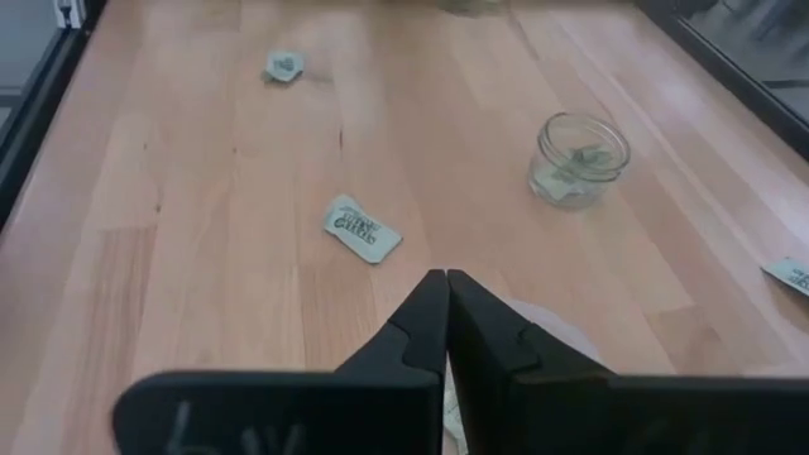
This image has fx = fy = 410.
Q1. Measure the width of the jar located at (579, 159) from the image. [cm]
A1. 6 centimeters

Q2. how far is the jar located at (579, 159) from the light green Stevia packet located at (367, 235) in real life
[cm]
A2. 18 centimeters

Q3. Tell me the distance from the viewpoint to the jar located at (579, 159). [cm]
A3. 33 centimeters

